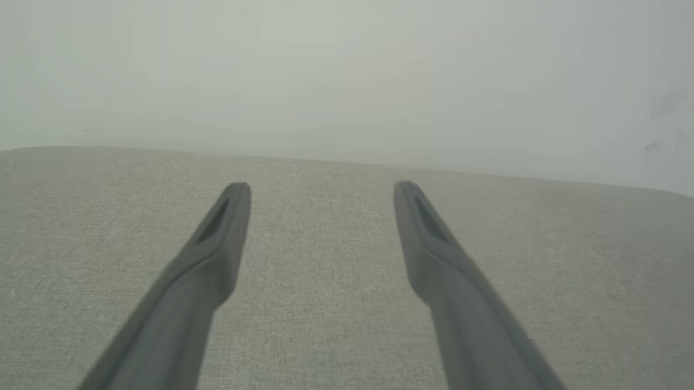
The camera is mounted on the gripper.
What's the distance to point (167, 167) from the camera position (inches)? No need to be exact. Digits only.
16
By what amount is point (204, 49) deeper than point (226, 332) (inches)? No need to be exact. Digits only.
13
Using depth, how far is point (617, 104) from point (591, 38) (inches)? No need to be exact. Digits only.
6
What's the depth of point (591, 38) in this frame (inches)? No need to be exact. Digits only.
25
How far apart, point to point, are point (177, 205) and point (167, 167) (inches)? No need to be exact. Digits only.
4
